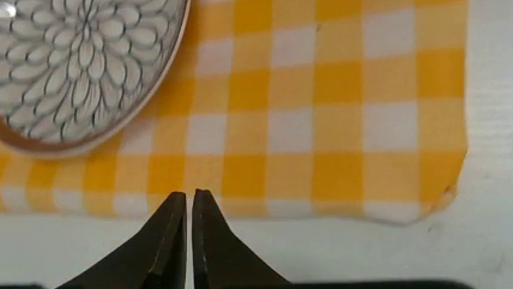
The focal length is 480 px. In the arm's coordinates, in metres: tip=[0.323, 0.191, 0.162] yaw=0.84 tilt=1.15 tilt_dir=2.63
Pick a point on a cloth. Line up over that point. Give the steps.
Cloth: at (309, 97)
Where the gripper would land: (303, 220)
Gap right in the image ~ 0.011 m
Gap up in the image ~ 0.065 m
Image right, in the arm's axes = (cos(yaw), sin(yaw)) = (cos(0.84), sin(0.84)) = (0.667, 0.745)
Image up, in the arm's axes = (-sin(yaw), cos(yaw)) = (-0.745, 0.667)
Move = gap right * image right + gap up * image up = 0.011 * (0.667, 0.745) + 0.065 * (-0.745, 0.667) = (-0.041, 0.052) m
Goal = tip + move = (0.323, 0.191) + (-0.041, 0.052) = (0.282, 0.243) m
Length of the move = sqrt((-0.041)**2 + 0.052**2) = 0.066 m
Lined up before moving (within 0.02 m)? 0.066 >= 0.02, so no
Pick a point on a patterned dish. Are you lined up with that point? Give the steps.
Patterned dish: at (76, 11)
Where the gripper would land: (303, 220)
Gap right in the image ~ -0.159 m
Gap up in the image ~ 0.160 m
Image right, in the arm's axes = (cos(yaw), sin(yaw)) = (cos(0.84), sin(0.84)) = (0.667, 0.745)
Image up, in the arm's axes = (-sin(yaw), cos(yaw)) = (-0.745, 0.667)
Move = gap right * image right + gap up * image up = -0.159 * (0.667, 0.745) + 0.160 * (-0.745, 0.667) = (-0.225, -0.012) m
Goal = tip + move = (0.323, 0.191) + (-0.225, -0.012) = (0.098, 0.179) m
Length of the move = sqrt((-0.225)**2 + (-0.012)**2) = 0.225 m
Lined up (within 0.02 m)? 0.225 >= 0.02, so no
